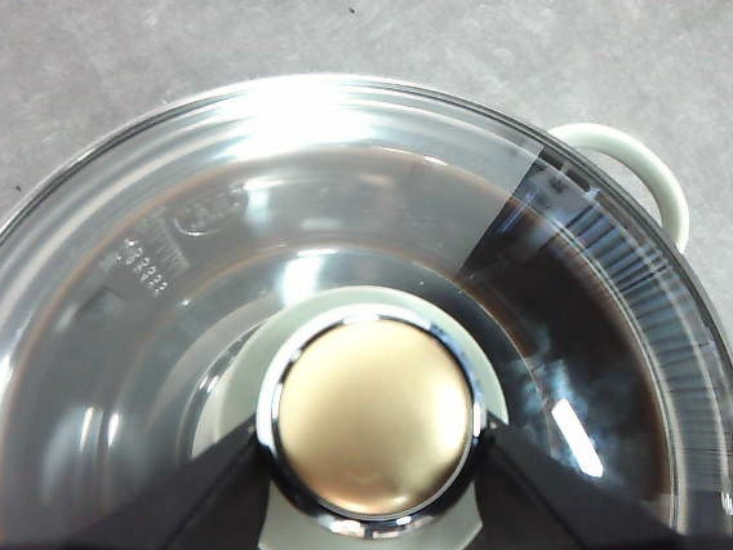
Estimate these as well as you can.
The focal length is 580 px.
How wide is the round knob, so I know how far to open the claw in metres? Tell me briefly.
Close to 0.04 m.

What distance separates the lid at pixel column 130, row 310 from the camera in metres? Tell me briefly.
0.18 m.

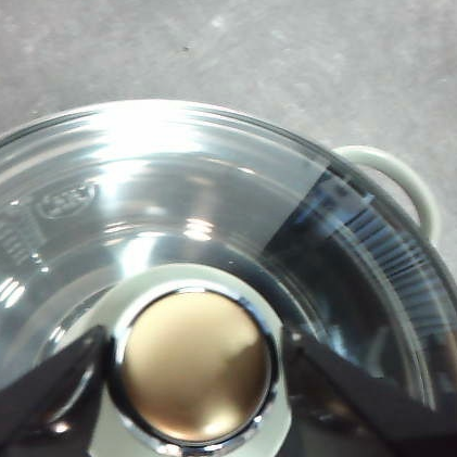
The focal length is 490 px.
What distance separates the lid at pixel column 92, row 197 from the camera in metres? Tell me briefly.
0.20 m.

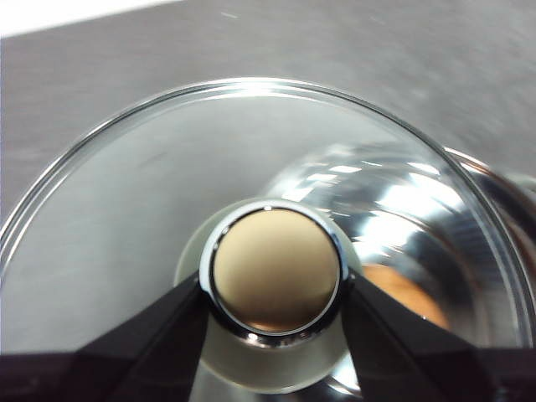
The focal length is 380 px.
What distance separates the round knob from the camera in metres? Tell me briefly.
0.11 m.

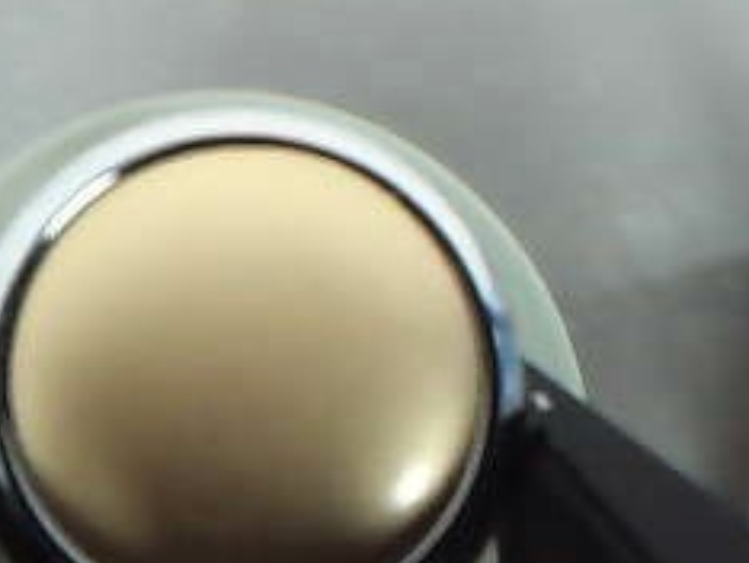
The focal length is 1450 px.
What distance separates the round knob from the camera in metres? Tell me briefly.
0.11 m.

